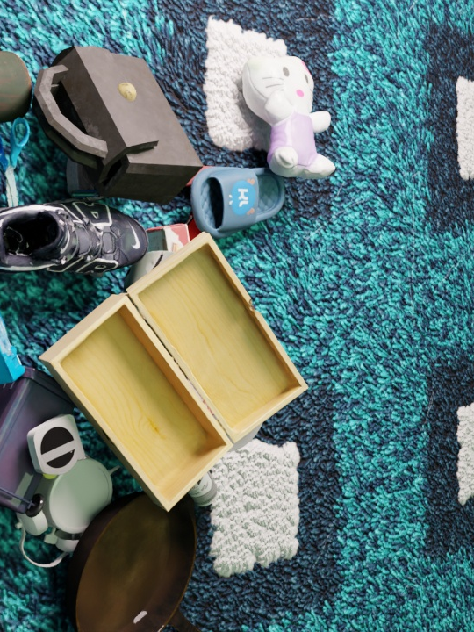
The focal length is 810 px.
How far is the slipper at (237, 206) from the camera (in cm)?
119.0
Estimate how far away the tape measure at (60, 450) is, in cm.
94.4
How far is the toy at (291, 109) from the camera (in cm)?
124.0
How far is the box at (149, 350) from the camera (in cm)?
99.6
